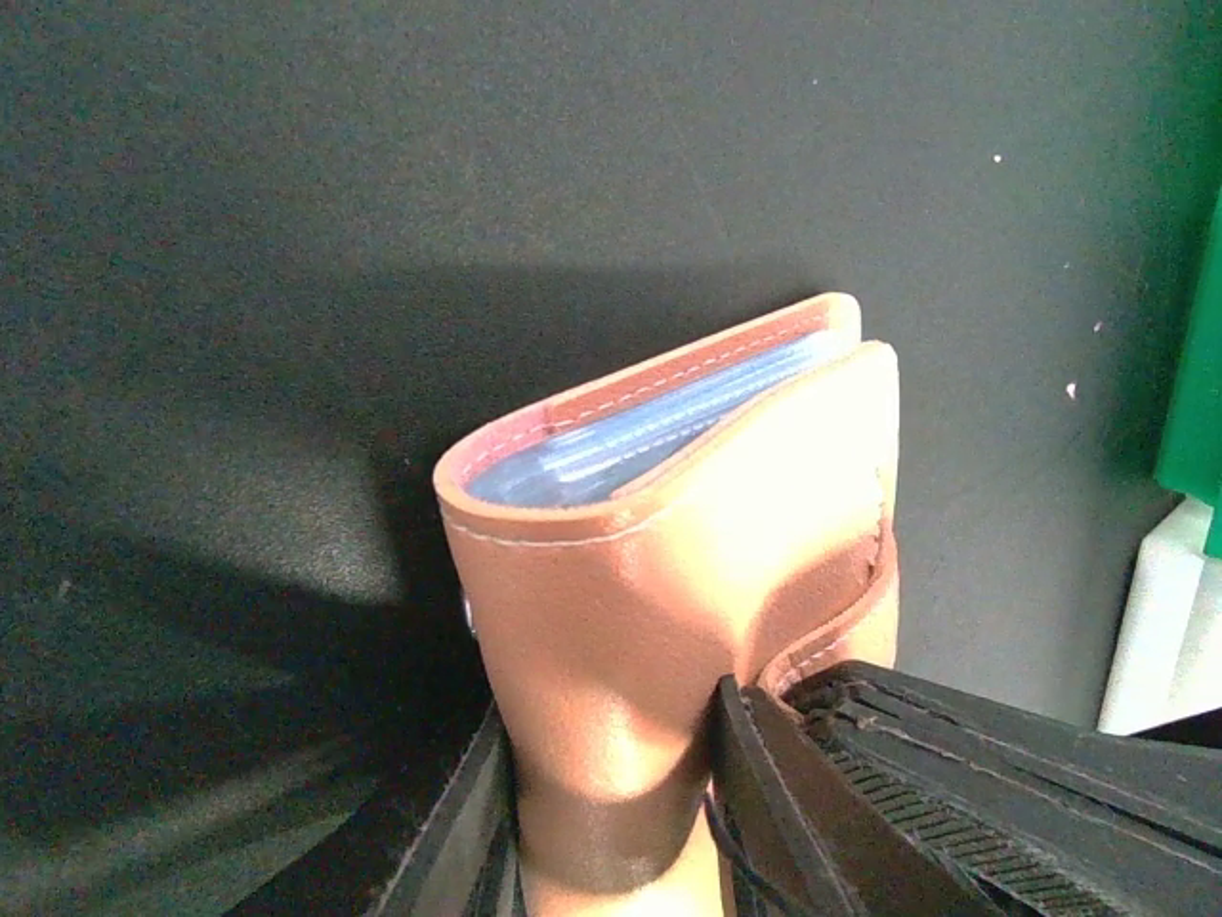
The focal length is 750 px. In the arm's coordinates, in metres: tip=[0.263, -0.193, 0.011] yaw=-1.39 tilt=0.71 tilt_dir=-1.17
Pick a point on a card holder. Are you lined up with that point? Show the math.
Card holder: at (669, 553)
Spot straight below the gripper: (617, 723)
Error right in the picture ≈ -0.003 m
Error up in the picture ≈ 0.028 m
Picture right, in the arm's axes = (cos(yaw), sin(yaw)) = (cos(-1.39), sin(-1.39)) = (0.180, -0.984)
Picture up, in the arm's axes = (-sin(yaw), cos(yaw)) = (0.984, 0.180)
Move = error right * picture right + error up * picture up = -0.003 * (0.180, -0.984) + 0.028 * (0.984, 0.180) = (0.027, 0.008) m
Goal = tip + move = (0.263, -0.193) + (0.027, 0.008) = (0.290, -0.185) m
Distance to move = sqrt(0.027^2 + 0.008^2) = 0.028 m
Lined up (within 0.02 m)? 0.028 >= 0.02, so no
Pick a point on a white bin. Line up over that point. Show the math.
White bin: at (1165, 631)
Spot straight below the gripper: (617, 723)
Error right in the picture ≈ 0.251 m
Error up in the picture ≈ -0.077 m, after correcting for the viewing angle (in raw pixels, the point is above the landing spot)
Picture right, in the arm's axes = (cos(yaw), sin(yaw)) = (cos(-1.39), sin(-1.39)) = (0.180, -0.984)
Picture up, in the arm's axes = (-sin(yaw), cos(yaw)) = (0.984, 0.180)
Move = error right * picture right + error up * picture up = 0.251 * (0.180, -0.984) + (-0.077) * (0.984, 0.180) = (-0.031, -0.261) m
Goal = tip + move = (0.263, -0.193) + (-0.031, -0.261) = (0.232, -0.454) m
Distance to move = sqrt((-0.031)^2 + (-0.261)^2) = 0.263 m
Lined up before moving (within 0.02 m)? 0.263 >= 0.02, so no
